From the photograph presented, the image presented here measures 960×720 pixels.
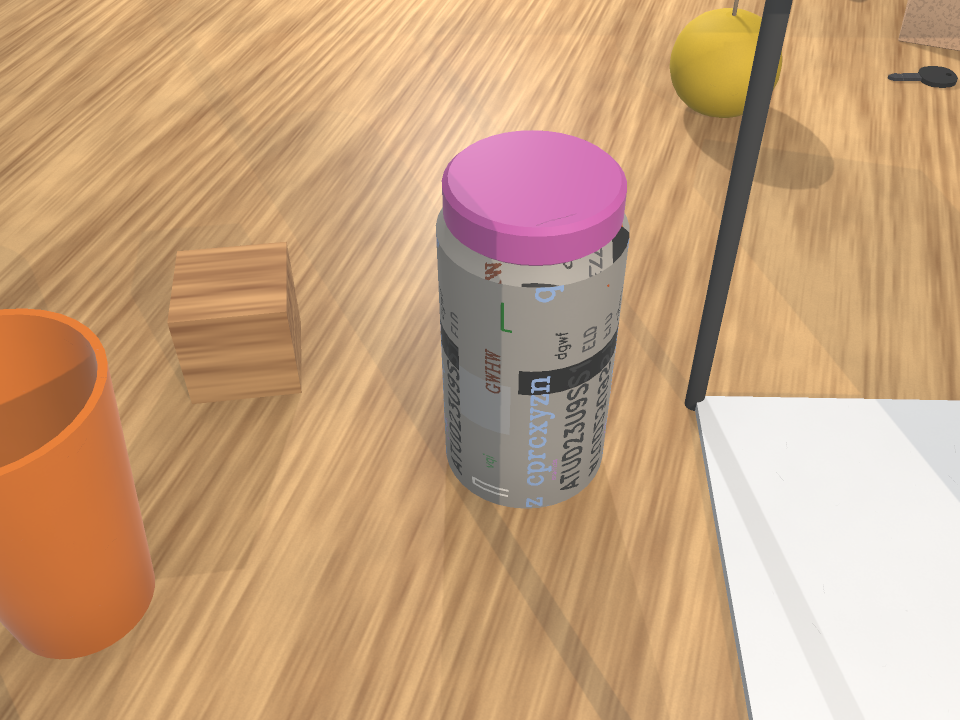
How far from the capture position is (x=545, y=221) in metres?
0.301

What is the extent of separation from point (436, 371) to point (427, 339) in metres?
0.022

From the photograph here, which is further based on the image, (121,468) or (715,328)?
(715,328)

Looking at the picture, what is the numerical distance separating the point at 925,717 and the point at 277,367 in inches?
11.18

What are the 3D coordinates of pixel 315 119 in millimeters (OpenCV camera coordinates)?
(-104, -151, 617)

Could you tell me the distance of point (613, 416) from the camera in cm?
43.2

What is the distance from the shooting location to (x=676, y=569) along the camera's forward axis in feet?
1.229

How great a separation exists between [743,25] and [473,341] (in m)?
0.342

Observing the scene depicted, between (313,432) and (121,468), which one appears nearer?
(121,468)

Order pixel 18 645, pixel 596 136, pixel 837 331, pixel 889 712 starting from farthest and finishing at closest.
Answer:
pixel 596 136, pixel 837 331, pixel 18 645, pixel 889 712

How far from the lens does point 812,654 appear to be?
34.3 centimetres

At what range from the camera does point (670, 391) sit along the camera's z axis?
443 mm

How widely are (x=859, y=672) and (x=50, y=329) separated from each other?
0.969 feet

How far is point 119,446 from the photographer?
312 millimetres

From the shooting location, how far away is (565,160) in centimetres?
32.6

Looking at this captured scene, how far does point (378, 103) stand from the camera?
0.631m

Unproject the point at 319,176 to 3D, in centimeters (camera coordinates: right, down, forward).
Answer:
(-9.3, -10.7, 57.0)

